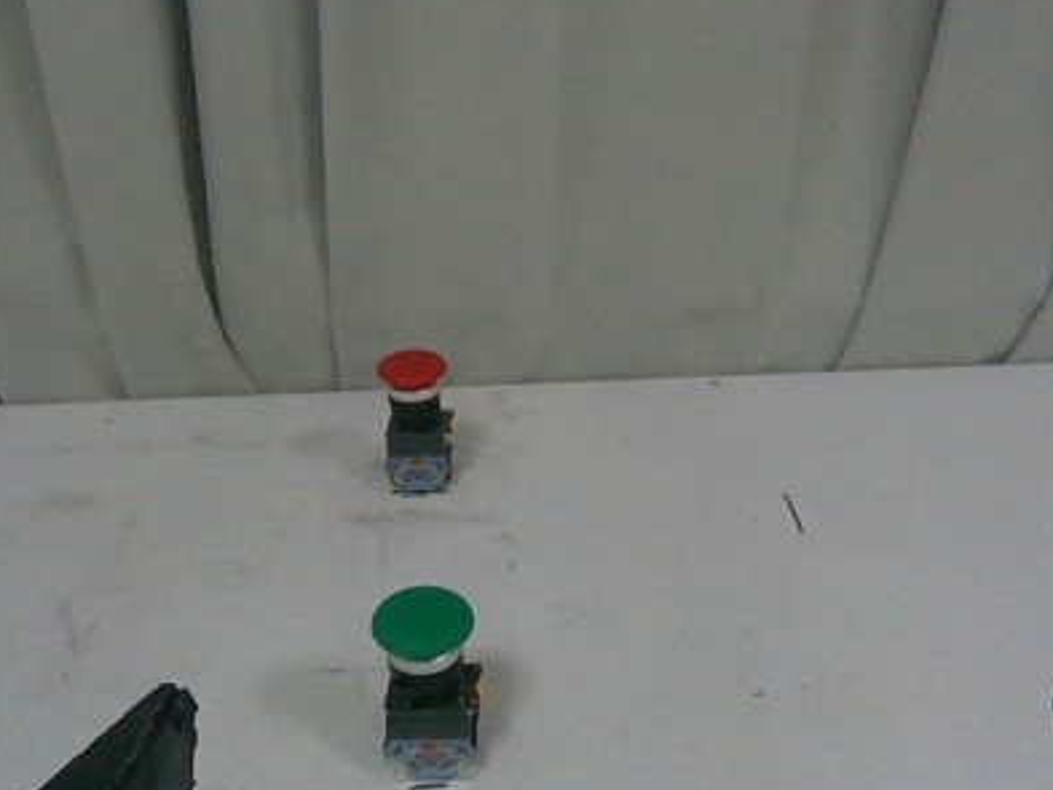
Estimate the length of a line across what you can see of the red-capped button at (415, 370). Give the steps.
Physical size ≈ 3.6 cm
Opposite edges: (379, 370), (446, 370)
Size in the image = 446 - 379 = 67 px
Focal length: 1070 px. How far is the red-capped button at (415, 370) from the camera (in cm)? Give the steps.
Depth = focal length · physical size / size in the image = 1070 · 3.6 / 67 = 57.5 cm
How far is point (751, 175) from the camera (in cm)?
62.0
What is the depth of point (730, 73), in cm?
58.2
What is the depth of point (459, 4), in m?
0.557
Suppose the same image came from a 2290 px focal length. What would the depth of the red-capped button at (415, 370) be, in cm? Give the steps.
Depth = focal length · physical size / size in the image = 2290 · 3.6 / 67 = 123.0 cm
